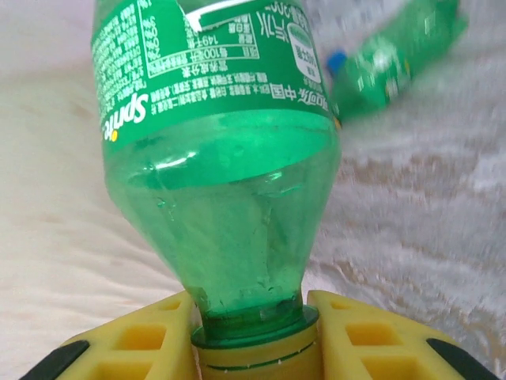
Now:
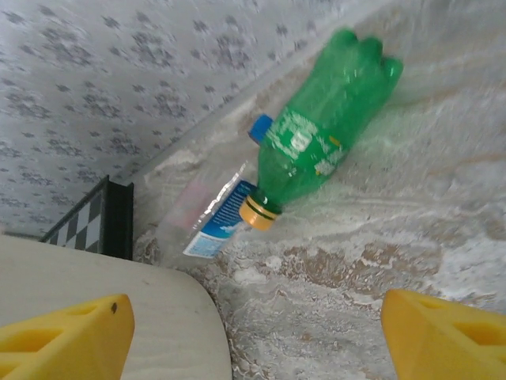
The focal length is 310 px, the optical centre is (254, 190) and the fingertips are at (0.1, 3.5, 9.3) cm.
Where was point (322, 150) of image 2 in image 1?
[396, 67]
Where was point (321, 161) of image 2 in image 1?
[392, 77]
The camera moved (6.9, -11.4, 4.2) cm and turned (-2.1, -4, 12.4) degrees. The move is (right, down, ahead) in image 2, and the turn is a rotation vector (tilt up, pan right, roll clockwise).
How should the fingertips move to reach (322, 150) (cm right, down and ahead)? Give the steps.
Same point in image 1: (396, 67)
Lens distortion: small
With the camera's turn undone = (396, 67) rotated by (2.1, 4, -12.4) degrees = (393, 18)
Disparity in y = 18 - 150 = -132 px
Pixels from centre = 18 - 190 = -172 px
Depth = (focal length × move down - pixels from centre × move ahead) / disparity = (310 × (-11.4) - (-172) × 4.2) / (-132) = (-3534 - (-722.4)) / (-132) = -2811.6 / (-132) = 21.3 cm
Right of the camera = (x - centre x) × depth / focal length = (322 - 254) × 21.3 / 310 = 4.7 cm
Down from the camera = (y - centre y) × depth / focal length = (150 - 190) × 21.3 / 310 = -2.7 cm
From the fingertips = (right, down, depth) - fingertips = (4.7, -2.7, 21.3) - (0.1, 3.5, 9.3) = (4.6, -6.2, 12.0) cm
Would the fingertips close on that exact spot? no
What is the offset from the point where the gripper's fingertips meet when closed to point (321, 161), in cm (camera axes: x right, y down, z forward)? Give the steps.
Same point in image 1: (392, 77)
Lens distortion: small
With the camera's turn undone = (392, 77) rotated by (2.1, 4, -12.4) degrees = (391, 29)
Disparity in y = 29 - 161 = -132 px
Pixels from centre = 29 - 190 = -161 px
Depth = (focal length × move down - pixels from centre × move ahead) / disparity = (310 × (-11.4) - (-161) × 4.2) / (-132) = (-3534 - (-676.2)) / (-132) = -2857.8 / (-132) = 21.7 cm
Right of the camera = (x - centre x) × depth / focal length = (321 - 254) × 21.7 / 310 = 4.7 cm
Down from the camera = (y - centre y) × depth / focal length = (161 - 190) × 21.7 / 310 = -2.0 cm
From the fingertips = (right, down, depth) - fingertips = (4.7, -2.0, 21.7) - (0.1, 3.5, 9.3) = (4.6, -5.5, 12.4) cm
Would the fingertips close on that exact spot? no
